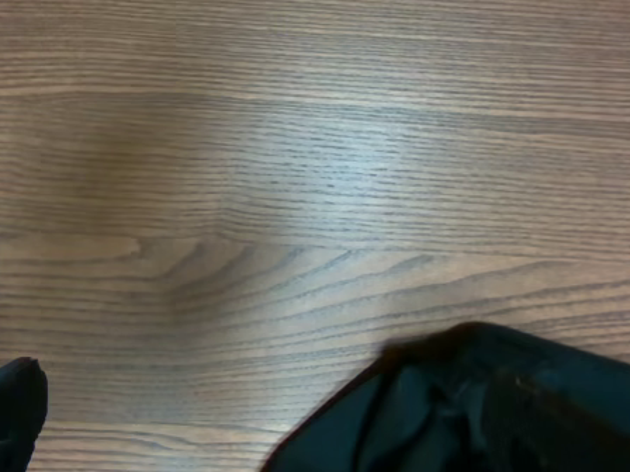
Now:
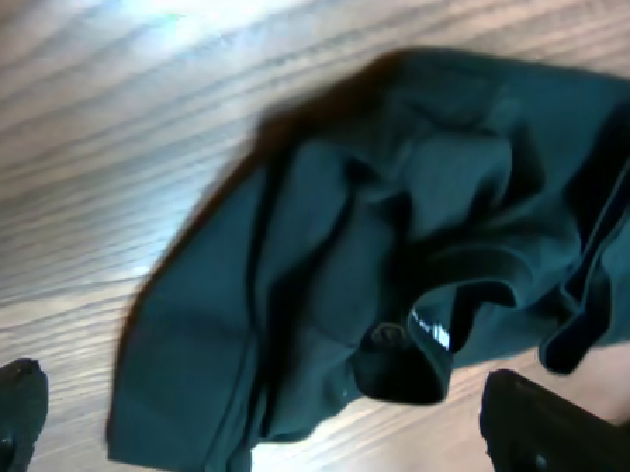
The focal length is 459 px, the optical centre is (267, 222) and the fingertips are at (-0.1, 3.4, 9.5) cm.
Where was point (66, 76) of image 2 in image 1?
[281, 302]
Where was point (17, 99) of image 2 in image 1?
[254, 309]
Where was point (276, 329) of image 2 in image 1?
out of view
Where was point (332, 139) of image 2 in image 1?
[423, 369]
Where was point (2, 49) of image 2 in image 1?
[256, 285]
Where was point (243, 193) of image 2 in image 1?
[362, 391]
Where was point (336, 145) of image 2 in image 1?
[425, 374]
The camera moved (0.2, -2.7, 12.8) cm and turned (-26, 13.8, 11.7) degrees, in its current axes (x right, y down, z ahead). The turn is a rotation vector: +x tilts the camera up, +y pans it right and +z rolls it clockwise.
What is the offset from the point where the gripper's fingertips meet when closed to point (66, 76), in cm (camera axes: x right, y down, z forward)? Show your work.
In image 1: (281, 302)
Lens distortion: small
Corrected for the turn = (281, 302) rotated by (26, -13.8, -11.7) degrees = (161, 97)
Parallax in x = 161 - 66 = 95 px
Pixels from centre = 161 - 267 = -106 px
Depth = (focal length × move right - pixels from centre × move ahead) / parallax = (459 × 0.2 - (-106) × 12.8) / 95 = (91.8 - (-1356.8)) / 95 = 1448.6 / 95 = 15.2 cm
Right of the camera = (x - centre x) × depth / focal length = (66 - 267) × 15.2 / 459 = -6.7 cm
Down from the camera = (y - centre y) × depth / focal length = (76 - 222) × 15.2 / 459 = -4.8 cm
Offset = (right, down, depth) - fingertips = (-6.7, -4.8, 15.2) - (-0.1, 3.4, 9.5) = (-6.6, -8.2, 5.7) cm
Would closing now pinch that exact spot? no
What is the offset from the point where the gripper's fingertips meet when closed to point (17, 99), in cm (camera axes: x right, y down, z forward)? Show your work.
In image 1: (254, 309)
Lens distortion: small
Corrected for the turn = (254, 309) rotated by (26, -13.8, -11.7) degrees = (135, 110)
Parallax in x = 135 - 17 = 118 px
Pixels from centre = 135 - 267 = -132 px
Depth = (focal length × move right - pixels from centre × move ahead) / parallax = (459 × 0.2 - (-132) × 12.8) / 118 = (91.8 - (-1689.6)) / 118 = 1781.4 / 118 = 15.1 cm
Right of the camera = (x - centre x) × depth / focal length = (17 - 267) × 15.1 / 459 = -8.2 cm
Down from the camera = (y - centre y) × depth / focal length = (99 - 222) × 15.1 / 459 = -4.0 cm
Offset = (right, down, depth) - fingertips = (-8.2, -4.0, 15.1) - (-0.1, 3.4, 9.5) = (-8.1, -7.4, 5.6) cm
Would closing now pinch that exact spot? no
